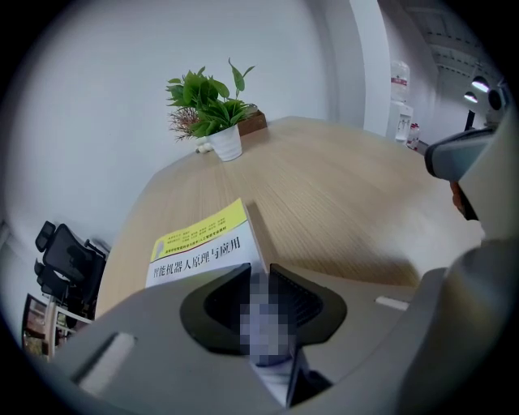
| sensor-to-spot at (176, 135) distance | 58.0 cm |
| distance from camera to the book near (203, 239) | 16.3 cm |
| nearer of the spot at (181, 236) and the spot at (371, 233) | the spot at (371, 233) |
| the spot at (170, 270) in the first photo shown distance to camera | 13.7 cm |
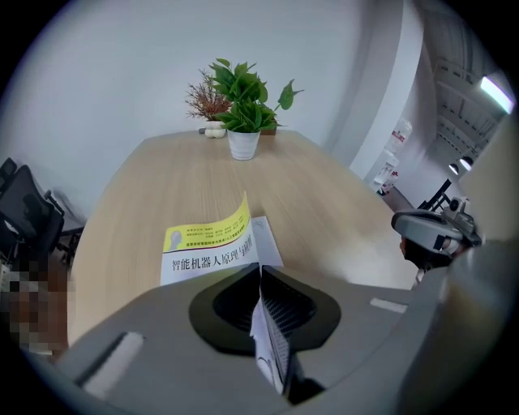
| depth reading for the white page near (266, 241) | 20.5 cm |
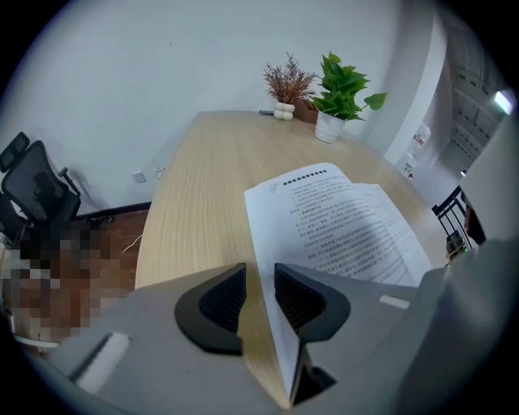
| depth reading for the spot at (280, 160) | 25.4 cm |
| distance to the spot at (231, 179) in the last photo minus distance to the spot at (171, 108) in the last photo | -27.5 cm |
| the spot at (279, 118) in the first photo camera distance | 71.8 cm |
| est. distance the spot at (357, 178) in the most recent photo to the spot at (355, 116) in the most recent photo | 26.7 cm |
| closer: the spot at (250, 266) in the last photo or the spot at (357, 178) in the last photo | the spot at (250, 266) in the last photo |
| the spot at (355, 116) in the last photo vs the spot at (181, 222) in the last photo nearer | the spot at (181, 222) in the last photo |
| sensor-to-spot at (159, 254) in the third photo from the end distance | 16.2 cm |
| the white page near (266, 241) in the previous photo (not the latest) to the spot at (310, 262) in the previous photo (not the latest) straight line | 8.9 cm |
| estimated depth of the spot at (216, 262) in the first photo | 13.3 cm |
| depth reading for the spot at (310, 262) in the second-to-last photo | 19.6 cm |
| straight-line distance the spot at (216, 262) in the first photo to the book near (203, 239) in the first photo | 4.7 cm |
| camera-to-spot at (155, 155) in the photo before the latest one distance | 38.1 cm |
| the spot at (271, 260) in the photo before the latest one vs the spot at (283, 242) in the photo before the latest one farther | the spot at (283, 242) in the photo before the latest one |
